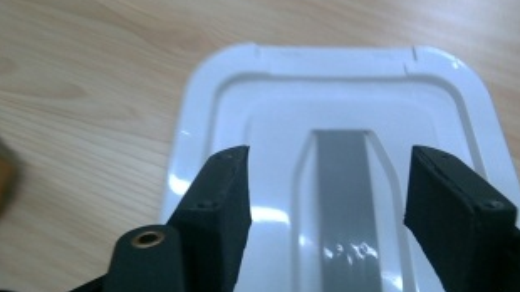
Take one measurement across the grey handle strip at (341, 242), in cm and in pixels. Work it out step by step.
Physical span: about 2.6 cm
Edge pixels: (319, 243), (376, 241)
Apparent span = sqrt((376 - 319)^2 + (243 - 241)^2) = 57 px
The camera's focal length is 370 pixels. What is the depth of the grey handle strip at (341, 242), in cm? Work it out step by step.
Distance from the camera = focal length * physical span / apparent span = 370 * 2.6 / 57 = 16.9 cm
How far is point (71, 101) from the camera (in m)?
0.205
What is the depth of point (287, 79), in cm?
20.6
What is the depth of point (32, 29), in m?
0.229
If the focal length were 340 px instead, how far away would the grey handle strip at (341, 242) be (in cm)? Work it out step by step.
Distance from the camera = focal length * physical span / apparent span = 340 * 2.6 / 57 = 15.5 cm
